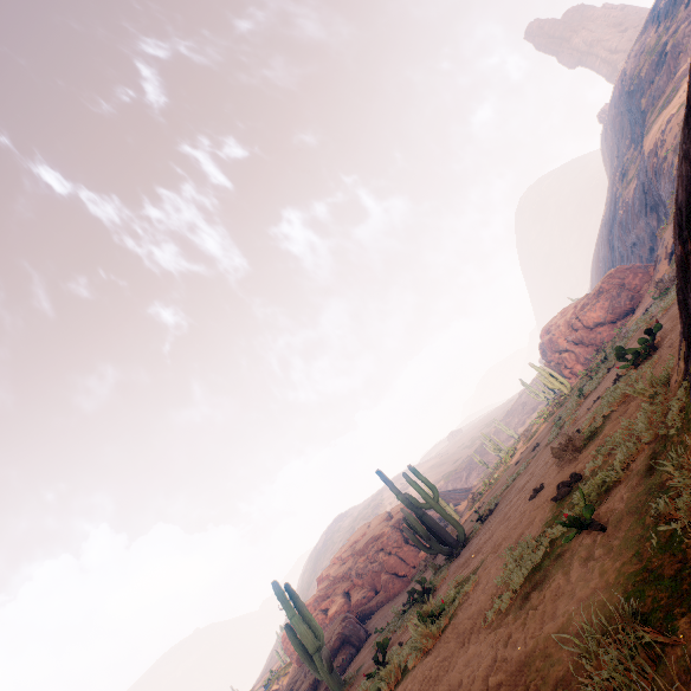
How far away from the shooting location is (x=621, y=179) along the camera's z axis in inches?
2262

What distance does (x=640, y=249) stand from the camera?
45.3 metres

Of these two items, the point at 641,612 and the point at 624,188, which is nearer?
the point at 641,612

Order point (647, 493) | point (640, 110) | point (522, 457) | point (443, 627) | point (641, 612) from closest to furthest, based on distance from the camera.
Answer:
point (641, 612), point (647, 493), point (443, 627), point (522, 457), point (640, 110)

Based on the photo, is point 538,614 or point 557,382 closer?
point 538,614

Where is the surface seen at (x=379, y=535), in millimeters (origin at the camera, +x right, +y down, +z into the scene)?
(2245, 12172, 24206)

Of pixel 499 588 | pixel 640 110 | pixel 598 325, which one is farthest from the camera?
pixel 640 110

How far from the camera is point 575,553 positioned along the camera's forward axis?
11.8 feet

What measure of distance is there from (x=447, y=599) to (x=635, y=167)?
65673mm

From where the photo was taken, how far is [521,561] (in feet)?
16.1

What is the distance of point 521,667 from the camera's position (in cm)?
290

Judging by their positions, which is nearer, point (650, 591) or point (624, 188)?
point (650, 591)

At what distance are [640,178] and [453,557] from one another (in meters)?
50.4

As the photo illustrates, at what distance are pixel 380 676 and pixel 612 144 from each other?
89292mm

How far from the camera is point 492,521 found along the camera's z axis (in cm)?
1086

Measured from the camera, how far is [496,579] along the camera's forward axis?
5572mm

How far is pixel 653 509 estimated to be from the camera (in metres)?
2.77

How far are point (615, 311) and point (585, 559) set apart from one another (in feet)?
102

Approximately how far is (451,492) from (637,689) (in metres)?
46.1

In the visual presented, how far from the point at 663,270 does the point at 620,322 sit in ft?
15.5

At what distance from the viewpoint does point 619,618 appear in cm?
210

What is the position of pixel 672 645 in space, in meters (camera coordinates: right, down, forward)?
(1.52, 1.39, 1.71)

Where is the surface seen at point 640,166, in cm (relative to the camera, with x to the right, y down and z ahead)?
(3469, -2098, 4324)
